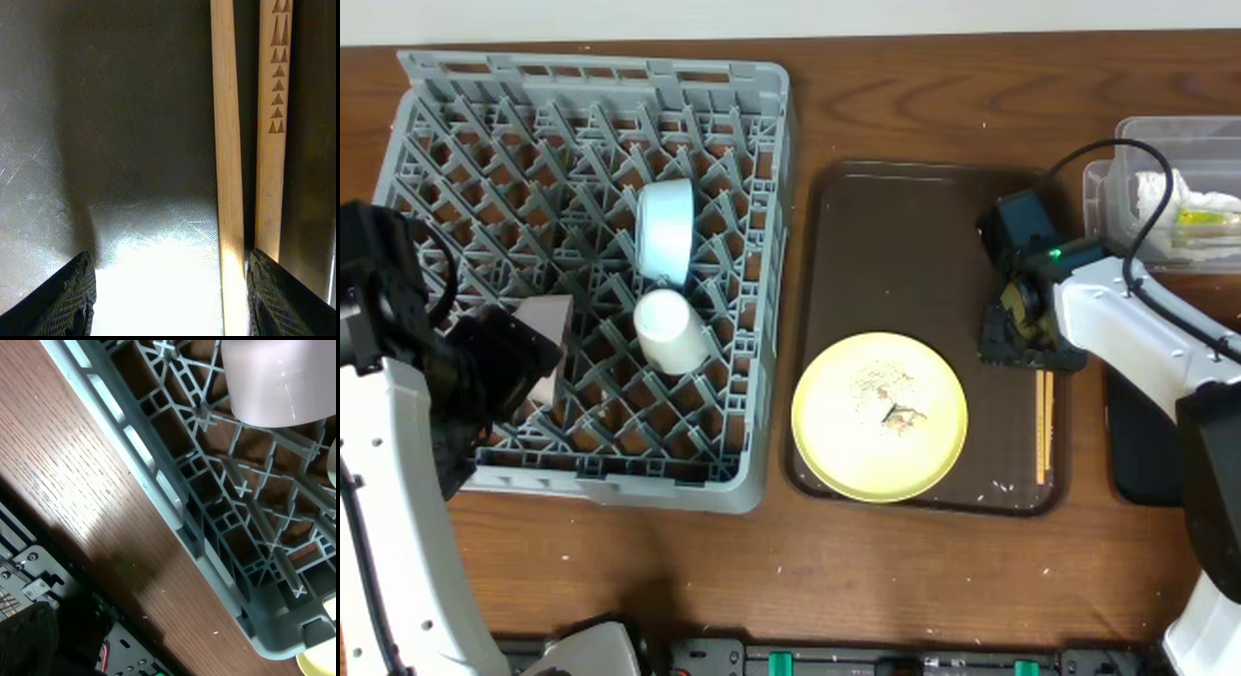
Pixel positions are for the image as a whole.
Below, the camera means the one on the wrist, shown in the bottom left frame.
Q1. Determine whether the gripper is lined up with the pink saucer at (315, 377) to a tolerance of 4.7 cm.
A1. no

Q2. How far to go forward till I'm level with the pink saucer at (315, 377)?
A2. 9.9 cm

